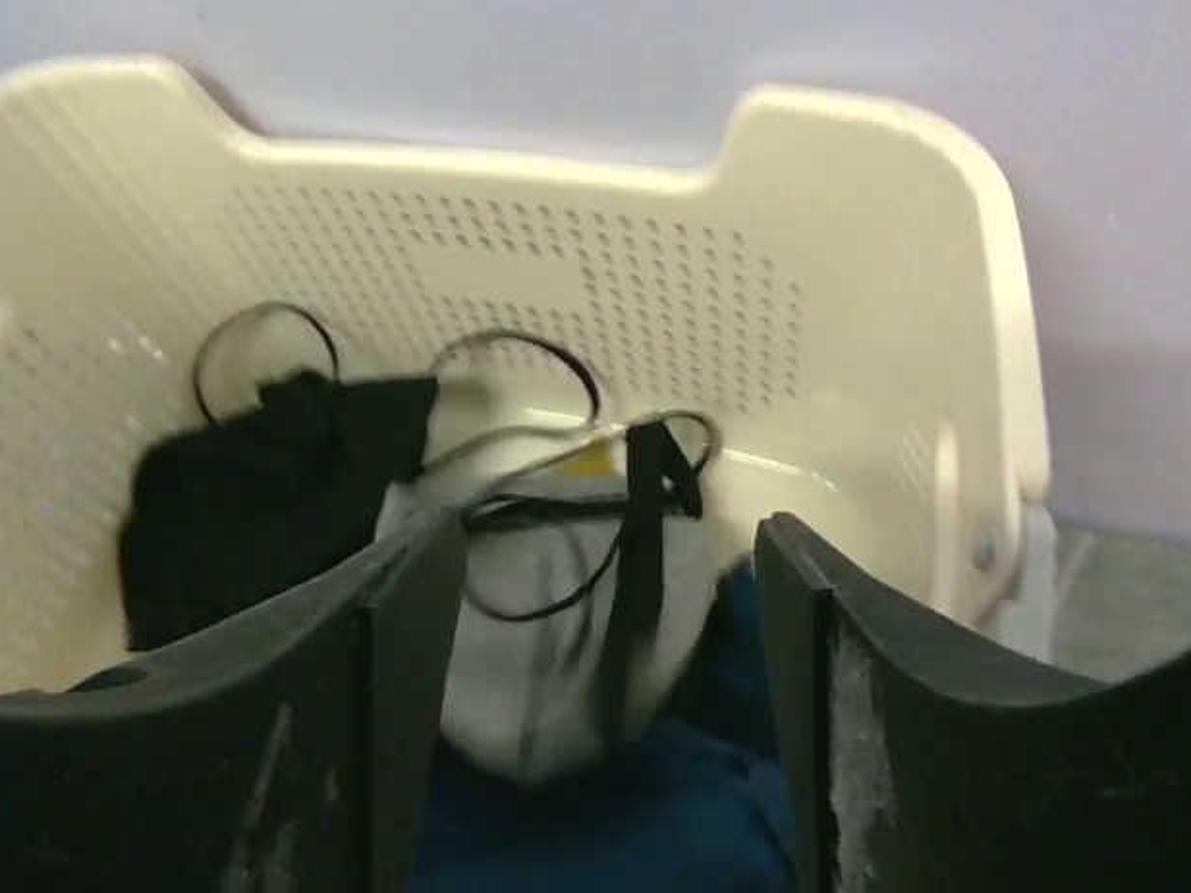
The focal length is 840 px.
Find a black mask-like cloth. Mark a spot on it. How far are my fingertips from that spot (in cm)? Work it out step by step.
Where the fingertips would meet: pixel (608, 531), depth ≈ 14.9 cm
Black mask-like cloth: pixel (242, 498), depth ≈ 37.4 cm
Ahead = object depth - fingertip depth = 37.4 - 14.9 = 22.5 cm
Right of the fingertips ≈ -17.3 cm
Down from the fingertips ≈ 1.4 cm
Total distance = √(ahead² + right² + down²) = √(22.5² + (-17.3)² + 1.4²) = 28.4 cm
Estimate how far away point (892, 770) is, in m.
0.071
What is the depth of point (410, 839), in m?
0.115
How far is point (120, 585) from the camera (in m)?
0.365
